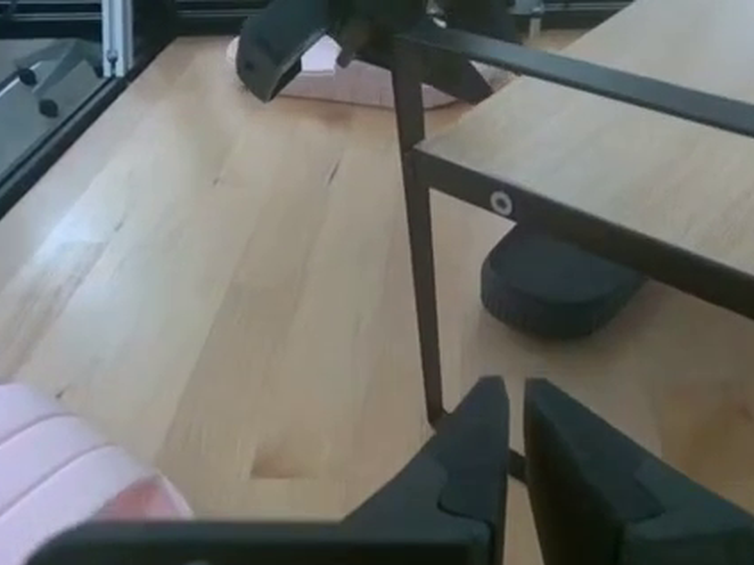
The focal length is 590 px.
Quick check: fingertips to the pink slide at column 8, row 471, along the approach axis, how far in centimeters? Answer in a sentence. The pink slide at column 8, row 471 is 7.4cm ahead.
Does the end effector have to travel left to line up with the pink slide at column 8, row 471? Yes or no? yes
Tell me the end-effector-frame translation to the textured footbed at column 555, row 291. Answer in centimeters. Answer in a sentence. Measured from the fingertips in the tool frame, the textured footbed at column 555, row 291 lies 3.8cm to the right, 3.9cm down and 19.6cm forward.
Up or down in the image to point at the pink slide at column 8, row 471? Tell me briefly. Looks like down.
